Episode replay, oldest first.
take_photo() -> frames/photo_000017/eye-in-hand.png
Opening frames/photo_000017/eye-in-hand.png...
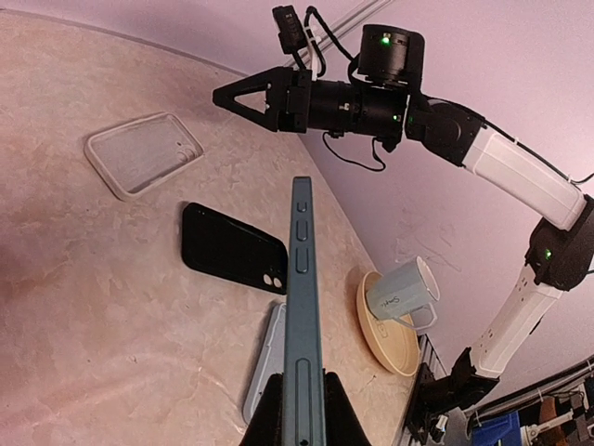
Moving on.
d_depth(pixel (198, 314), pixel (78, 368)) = 0.108 meters
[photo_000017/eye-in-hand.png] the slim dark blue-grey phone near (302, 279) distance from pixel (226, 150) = 0.399 meters
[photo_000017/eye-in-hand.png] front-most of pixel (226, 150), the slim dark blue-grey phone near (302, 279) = the slim dark blue-grey phone near (302, 279)
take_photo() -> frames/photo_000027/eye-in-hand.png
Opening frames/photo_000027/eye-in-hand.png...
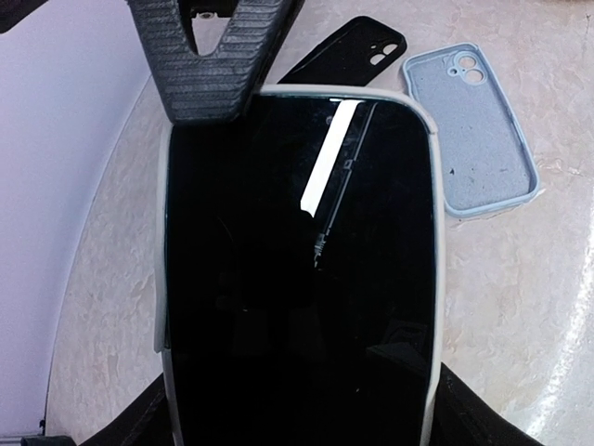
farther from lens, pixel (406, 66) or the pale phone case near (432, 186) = pixel (406, 66)
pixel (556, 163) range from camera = 0.188 meters
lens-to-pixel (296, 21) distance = 0.353 meters
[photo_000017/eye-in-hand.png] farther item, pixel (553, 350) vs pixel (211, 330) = pixel (553, 350)
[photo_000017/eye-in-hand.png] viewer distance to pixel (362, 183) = 0.749 meters
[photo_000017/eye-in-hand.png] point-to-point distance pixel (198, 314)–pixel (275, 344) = 0.092 meters
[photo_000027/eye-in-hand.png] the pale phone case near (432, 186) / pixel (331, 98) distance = 0.034 meters
